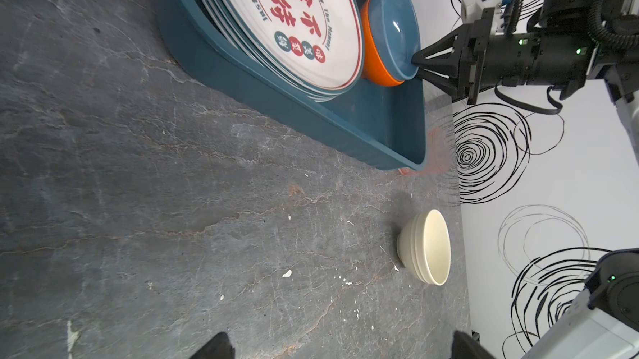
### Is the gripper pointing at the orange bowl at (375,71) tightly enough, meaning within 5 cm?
No.

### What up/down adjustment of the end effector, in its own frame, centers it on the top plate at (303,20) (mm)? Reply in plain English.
The up/down offset of the top plate at (303,20) from the tool axis, in the gripper's own frame, is 138 mm up.

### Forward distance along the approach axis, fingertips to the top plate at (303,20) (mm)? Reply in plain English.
Measured along the approach axis, the fingertips are short of the top plate at (303,20) by 258 mm.

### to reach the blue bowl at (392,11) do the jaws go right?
Yes.

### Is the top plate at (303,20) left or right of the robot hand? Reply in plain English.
To grasp the top plate at (303,20), the jaws have to slide left.

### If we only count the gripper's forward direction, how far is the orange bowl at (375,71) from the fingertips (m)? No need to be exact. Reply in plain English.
The axial distance from the jaws to the orange bowl at (375,71) is 0.32 m.

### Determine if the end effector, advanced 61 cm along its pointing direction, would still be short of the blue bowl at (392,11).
No.

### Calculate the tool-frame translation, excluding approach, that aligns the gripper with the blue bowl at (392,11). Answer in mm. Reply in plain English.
The sideways and vertical offset from the gripper's axis to the blue bowl at (392,11) is 76 mm to the right and 165 mm up.

